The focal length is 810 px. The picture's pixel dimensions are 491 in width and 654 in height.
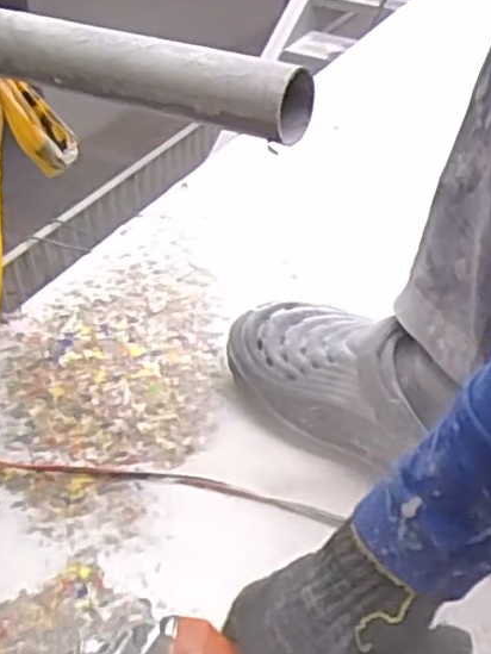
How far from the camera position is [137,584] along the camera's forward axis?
59.2 centimetres

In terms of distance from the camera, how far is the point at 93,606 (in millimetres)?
580

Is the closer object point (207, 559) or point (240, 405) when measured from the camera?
point (207, 559)

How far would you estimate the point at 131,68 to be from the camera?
0.484m

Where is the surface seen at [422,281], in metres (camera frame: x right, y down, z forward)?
(0.126, -0.032, 0.570)

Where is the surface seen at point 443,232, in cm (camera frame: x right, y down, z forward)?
(13.8, -6.5, 55.0)

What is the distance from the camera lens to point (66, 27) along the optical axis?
0.523 meters

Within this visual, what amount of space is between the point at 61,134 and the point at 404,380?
0.339 metres

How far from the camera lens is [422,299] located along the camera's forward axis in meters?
0.572

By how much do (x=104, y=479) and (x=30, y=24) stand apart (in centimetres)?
34.6

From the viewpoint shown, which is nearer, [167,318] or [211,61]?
[211,61]

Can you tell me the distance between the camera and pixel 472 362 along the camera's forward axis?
55.2cm

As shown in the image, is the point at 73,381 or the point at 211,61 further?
the point at 73,381

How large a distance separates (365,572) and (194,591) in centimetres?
21.8

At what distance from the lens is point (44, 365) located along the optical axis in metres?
0.751

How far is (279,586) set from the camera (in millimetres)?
435

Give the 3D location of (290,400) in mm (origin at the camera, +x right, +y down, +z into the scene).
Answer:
(37, 58, 664)

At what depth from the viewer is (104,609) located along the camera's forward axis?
1.898ft

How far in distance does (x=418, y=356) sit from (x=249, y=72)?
0.801 feet

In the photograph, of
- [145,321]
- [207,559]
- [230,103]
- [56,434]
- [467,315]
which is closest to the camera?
[230,103]

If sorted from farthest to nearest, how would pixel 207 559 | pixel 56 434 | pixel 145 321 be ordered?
pixel 145 321, pixel 56 434, pixel 207 559

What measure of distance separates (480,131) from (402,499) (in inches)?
9.88

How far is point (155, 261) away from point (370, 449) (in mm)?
342
